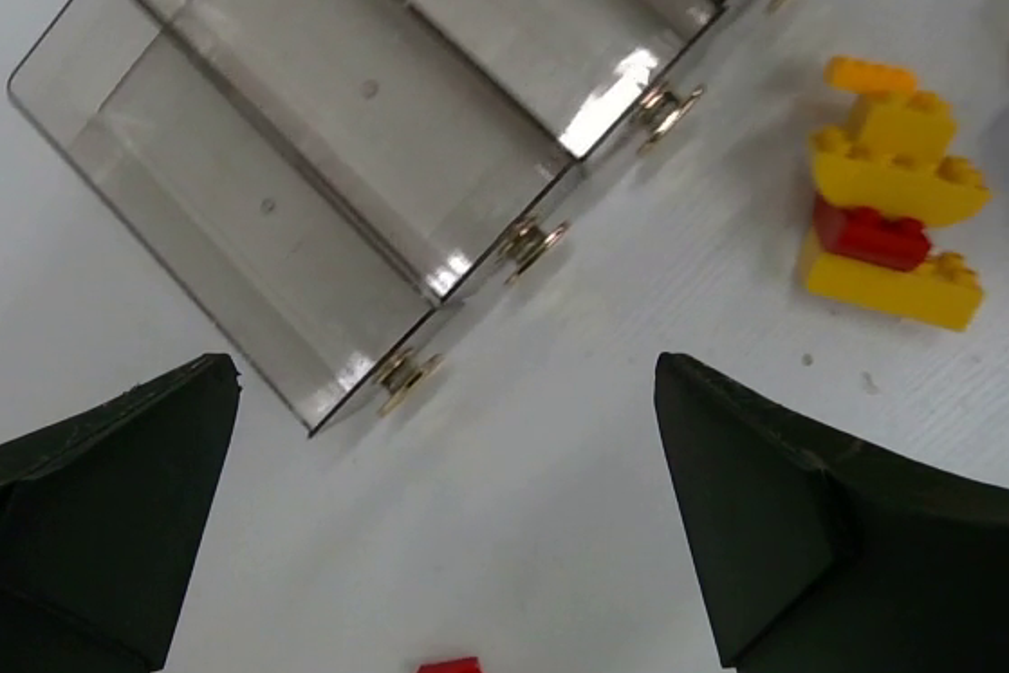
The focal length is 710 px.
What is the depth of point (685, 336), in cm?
32.9
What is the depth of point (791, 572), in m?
0.088
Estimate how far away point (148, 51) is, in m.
0.379
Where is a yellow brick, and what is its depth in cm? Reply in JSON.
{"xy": [941, 195], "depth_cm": 26.1}
